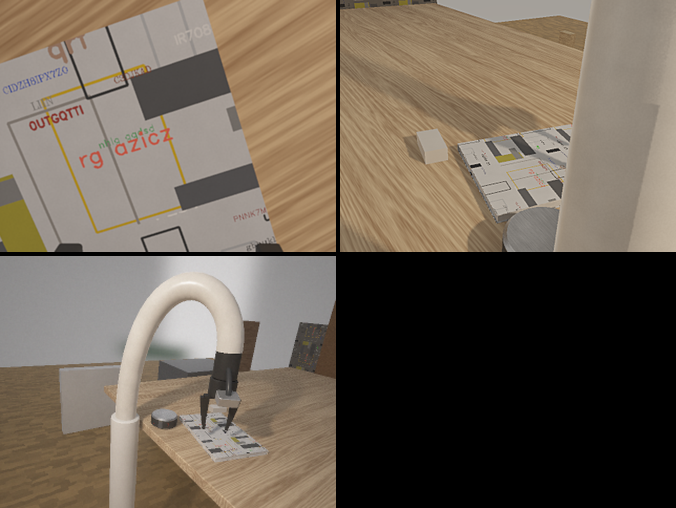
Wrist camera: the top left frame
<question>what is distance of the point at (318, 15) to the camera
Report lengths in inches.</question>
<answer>I'd say 5.6 inches.</answer>
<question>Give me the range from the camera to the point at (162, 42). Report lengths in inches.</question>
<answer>Estimated at 5.3 inches.</answer>
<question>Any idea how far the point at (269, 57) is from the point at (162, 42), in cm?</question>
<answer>That's roughly 4.7 centimetres.</answer>
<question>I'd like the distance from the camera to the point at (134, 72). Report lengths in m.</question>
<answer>Looks like 0.138 metres.</answer>
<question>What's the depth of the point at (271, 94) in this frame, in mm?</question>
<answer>It's 150 millimetres away.</answer>
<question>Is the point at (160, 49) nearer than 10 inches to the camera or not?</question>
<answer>Yes</answer>
